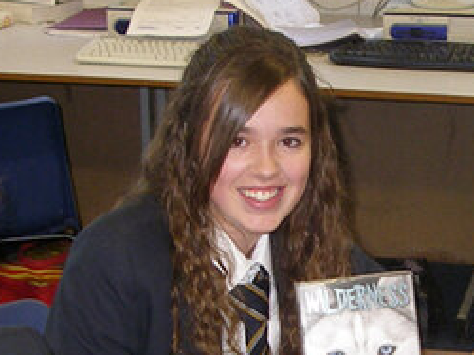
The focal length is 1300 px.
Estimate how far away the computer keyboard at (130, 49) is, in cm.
394.5
